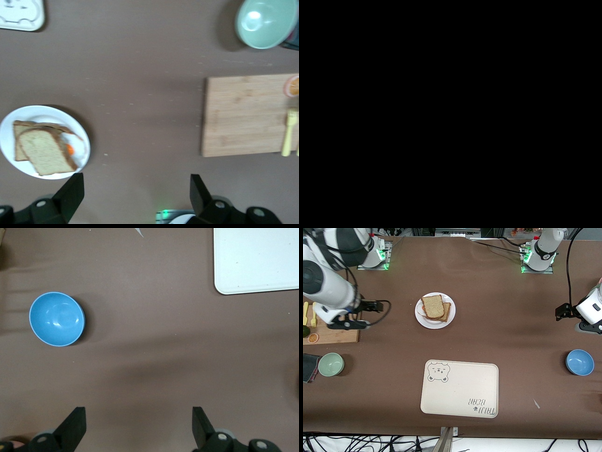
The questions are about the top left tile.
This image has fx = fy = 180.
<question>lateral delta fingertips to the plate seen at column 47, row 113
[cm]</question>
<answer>left by 24.6</answer>
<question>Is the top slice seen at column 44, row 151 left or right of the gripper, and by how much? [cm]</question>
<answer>left by 25.3</answer>
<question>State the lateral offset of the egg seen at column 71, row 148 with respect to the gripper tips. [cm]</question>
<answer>left by 19.4</answer>
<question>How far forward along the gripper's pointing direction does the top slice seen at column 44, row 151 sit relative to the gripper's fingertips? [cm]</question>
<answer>28.3</answer>
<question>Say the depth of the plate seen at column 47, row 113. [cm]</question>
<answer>45.1</answer>
